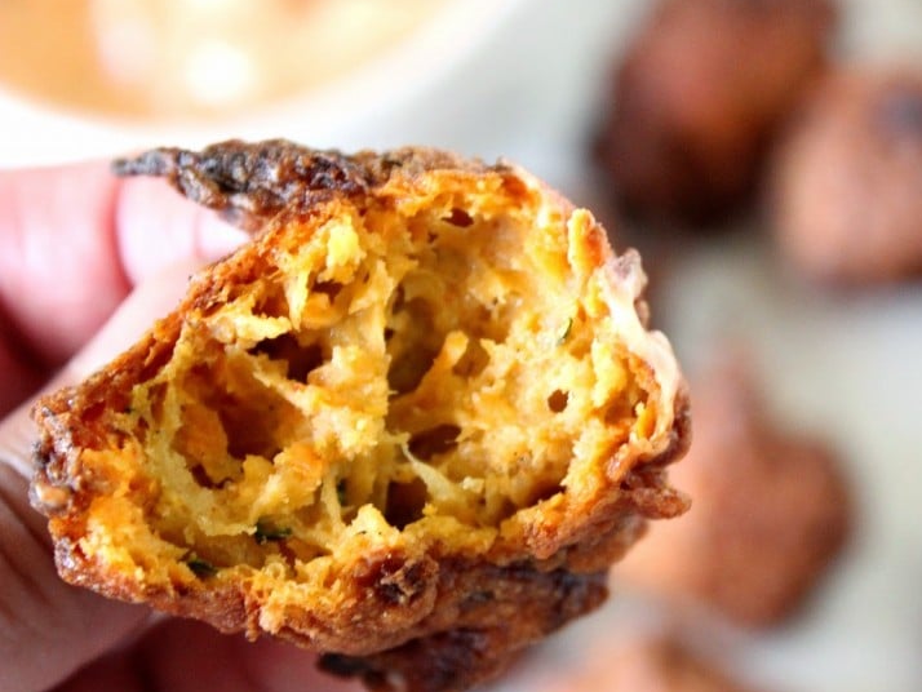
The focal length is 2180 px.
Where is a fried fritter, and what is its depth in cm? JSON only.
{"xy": [376, 417], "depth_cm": 20.2}
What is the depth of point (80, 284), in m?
0.250
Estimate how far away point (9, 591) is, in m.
0.209
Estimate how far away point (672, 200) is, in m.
0.340
